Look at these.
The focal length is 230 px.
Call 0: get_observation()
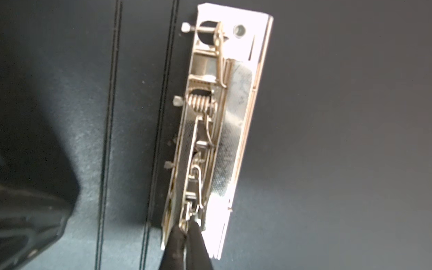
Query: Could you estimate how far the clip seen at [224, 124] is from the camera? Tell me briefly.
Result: About 3.5 inches from the camera.
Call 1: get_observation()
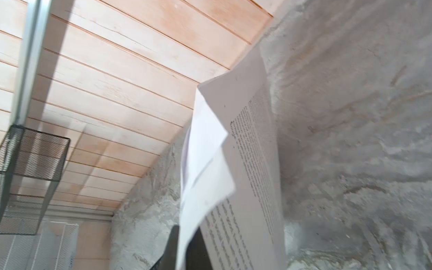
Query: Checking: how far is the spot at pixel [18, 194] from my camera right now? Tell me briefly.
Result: 26.4 inches from the camera.
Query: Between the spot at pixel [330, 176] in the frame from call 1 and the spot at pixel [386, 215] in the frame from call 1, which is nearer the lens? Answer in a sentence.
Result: I'd say the spot at pixel [386, 215] in the frame from call 1.
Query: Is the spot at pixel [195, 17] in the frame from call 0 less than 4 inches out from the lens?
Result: Yes.
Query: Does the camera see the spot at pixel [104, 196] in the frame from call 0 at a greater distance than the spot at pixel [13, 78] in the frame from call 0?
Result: Yes.
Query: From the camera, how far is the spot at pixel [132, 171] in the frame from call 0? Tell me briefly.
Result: Approximately 3.7 inches.
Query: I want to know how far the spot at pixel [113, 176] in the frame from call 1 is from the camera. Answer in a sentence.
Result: I'd estimate 30.3 inches.
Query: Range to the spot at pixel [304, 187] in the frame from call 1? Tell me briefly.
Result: 13.1 inches from the camera.
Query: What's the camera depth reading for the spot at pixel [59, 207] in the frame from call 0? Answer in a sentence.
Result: Its depth is about 3.3 inches.
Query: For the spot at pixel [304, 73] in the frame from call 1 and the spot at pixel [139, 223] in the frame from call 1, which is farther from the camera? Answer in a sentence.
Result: The spot at pixel [139, 223] in the frame from call 1 is further.
